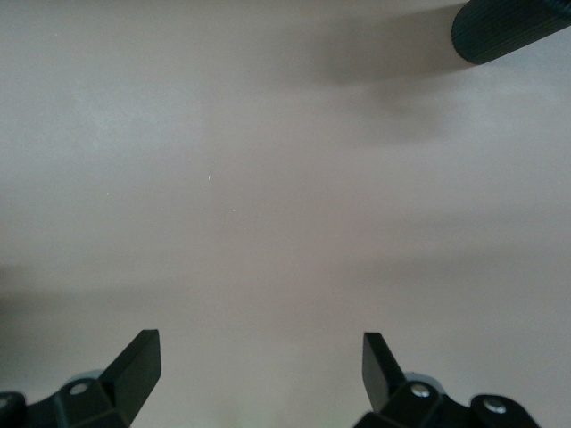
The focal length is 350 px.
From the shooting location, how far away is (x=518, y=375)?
645 mm

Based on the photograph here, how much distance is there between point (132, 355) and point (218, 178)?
1.527ft

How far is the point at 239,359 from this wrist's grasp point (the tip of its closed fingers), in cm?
52.0

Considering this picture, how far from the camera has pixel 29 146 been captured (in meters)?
0.562

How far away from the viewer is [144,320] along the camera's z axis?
62.0 cm

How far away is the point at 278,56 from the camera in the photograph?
1.772 feet

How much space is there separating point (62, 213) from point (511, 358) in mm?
847

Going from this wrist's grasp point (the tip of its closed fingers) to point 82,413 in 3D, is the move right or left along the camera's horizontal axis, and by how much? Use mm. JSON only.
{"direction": "left", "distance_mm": 47}

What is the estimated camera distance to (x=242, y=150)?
1.857 ft

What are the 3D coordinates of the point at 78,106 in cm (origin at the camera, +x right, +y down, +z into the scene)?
(-33.8, -17.6, 55.1)

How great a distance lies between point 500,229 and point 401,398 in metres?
0.594

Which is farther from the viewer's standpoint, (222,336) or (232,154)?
(222,336)

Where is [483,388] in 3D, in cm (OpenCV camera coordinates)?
(37.1, 32.9, 64.9)

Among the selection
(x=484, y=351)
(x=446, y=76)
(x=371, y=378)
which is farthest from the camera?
(x=484, y=351)

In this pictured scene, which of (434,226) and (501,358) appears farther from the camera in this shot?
(501,358)

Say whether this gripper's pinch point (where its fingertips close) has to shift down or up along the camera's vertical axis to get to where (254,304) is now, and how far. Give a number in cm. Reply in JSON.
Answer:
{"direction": "down", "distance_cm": 9.9}

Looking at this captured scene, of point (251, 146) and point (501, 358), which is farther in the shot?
point (501, 358)

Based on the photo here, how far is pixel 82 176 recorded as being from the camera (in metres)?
0.572

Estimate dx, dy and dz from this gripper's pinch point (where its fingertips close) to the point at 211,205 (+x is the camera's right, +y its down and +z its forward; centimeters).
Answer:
(-11.7, -7.6, 41.8)

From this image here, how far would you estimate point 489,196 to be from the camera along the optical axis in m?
0.583

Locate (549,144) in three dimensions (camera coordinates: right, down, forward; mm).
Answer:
(435, -117, 568)

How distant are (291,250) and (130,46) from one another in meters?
0.415

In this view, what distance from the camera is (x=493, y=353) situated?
2.086ft

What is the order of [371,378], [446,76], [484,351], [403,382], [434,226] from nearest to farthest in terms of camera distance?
[403,382] → [371,378] → [446,76] → [434,226] → [484,351]

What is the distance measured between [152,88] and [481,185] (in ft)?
1.852

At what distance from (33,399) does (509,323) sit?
898mm

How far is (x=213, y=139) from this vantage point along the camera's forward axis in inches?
22.14
